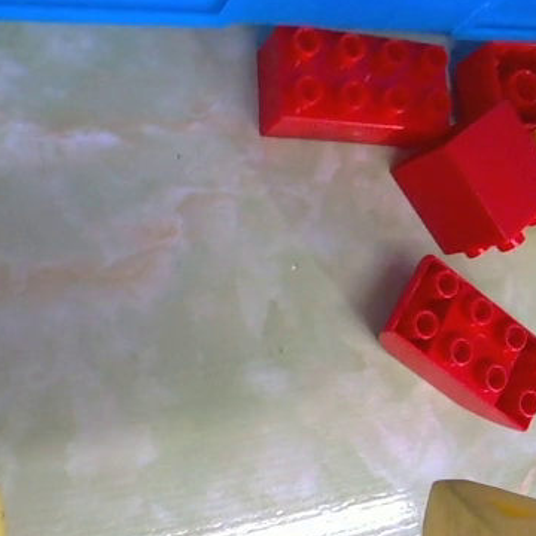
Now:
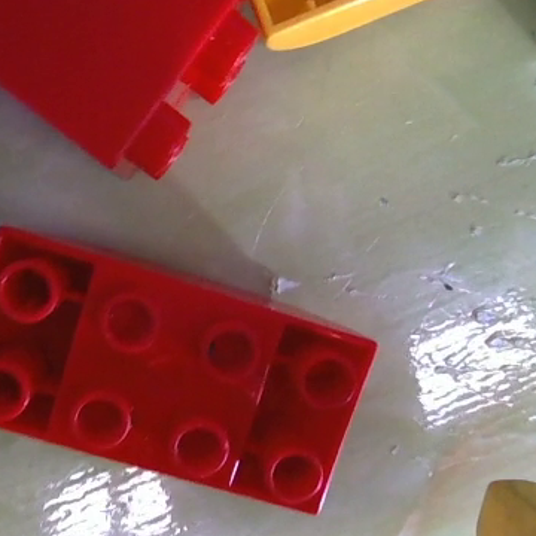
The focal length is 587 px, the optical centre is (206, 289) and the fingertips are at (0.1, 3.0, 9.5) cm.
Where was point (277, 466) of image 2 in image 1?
[523, 396]
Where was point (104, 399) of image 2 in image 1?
[466, 342]
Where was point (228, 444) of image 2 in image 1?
[507, 380]
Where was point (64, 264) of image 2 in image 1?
[458, 278]
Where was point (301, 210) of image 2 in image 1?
[511, 294]
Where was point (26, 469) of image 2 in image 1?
[365, 386]
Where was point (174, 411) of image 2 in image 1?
[487, 358]
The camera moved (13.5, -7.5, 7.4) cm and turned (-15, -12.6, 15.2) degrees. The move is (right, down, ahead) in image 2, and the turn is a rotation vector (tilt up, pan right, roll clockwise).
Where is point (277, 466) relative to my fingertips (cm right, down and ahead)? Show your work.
In image 1: (523, 396)
Lens distortion: small
With the camera's turn undone = (523, 396) rotated by (15, 12.6, -15.2) degrees = (717, 126)
Parallax in x = 717 − 277 = 440 px
Pixels from centre = 717 − 206 = 511 px
Depth = (focal length × move right − pixels from centre × move ahead) / parallax = (587 × 13.5 − 511 × 7.4) / 440 = (7924.5 − 3781.4) / 440 = 4143.1 / 440 = 9.4 cm
Right of the camera = (x − centre x) × depth / focal length = (277 − 206) × 9.4 / 587 = 1.1 cm
Down from the camera = (y − centre y) × depth / focal length = (466 − 289) × 9.4 / 587 = 2.8 cm
Offset = (right, down, depth) − fingertips = (1.1, 2.8, 9.4) − (0.1, 3.0, 9.5) = (1.0, -0.2, -0.1) cm
If I closed now, would that point be between the fingertips? yes
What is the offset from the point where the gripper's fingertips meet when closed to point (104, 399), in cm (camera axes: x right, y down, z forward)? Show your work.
In image 1: (466, 342)
Lens distortion: small
With the camera's turn undone = (466, 342) rotated by (15, 12.6, -15.2) degrees = (634, 83)
Parallax in x = 634 − 104 = 530 px
Pixels from centre = 634 − 206 = 428 px
Depth = (focal length × move right − pixels from centre × move ahead) / parallax = (587 × 13.5 − 428 × 7.4) / 530 = (7924.5 − 3167.2) / 530 = 4757.3 / 530 = 9.0 cm
Right of the camera = (x − centre x) × depth / focal length = (104 − 206) × 9.0 / 587 = -1.6 cm
Down from the camera = (y − centre y) × depth / focal length = (399 − 289) × 9.0 / 587 = 1.7 cm
Offset = (right, down, depth) − fingertips = (-1.6, 1.7, 9.0) − (0.1, 3.0, 9.5) = (-1.7, -1.3, -0.5) cm
If I closed now, would that point be between the fingertips? maybe
